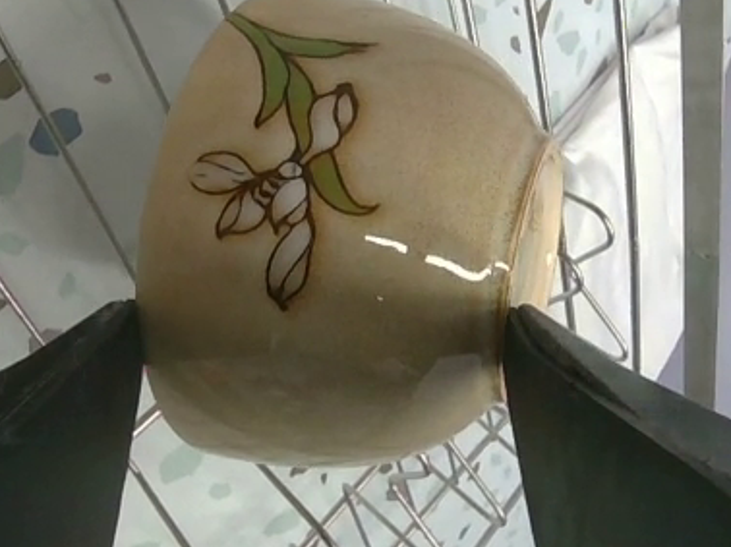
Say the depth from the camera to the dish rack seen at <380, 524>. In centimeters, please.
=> about 38.5 centimeters
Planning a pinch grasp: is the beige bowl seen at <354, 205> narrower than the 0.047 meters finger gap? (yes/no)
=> no
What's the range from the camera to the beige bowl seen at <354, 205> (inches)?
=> about 4.9 inches
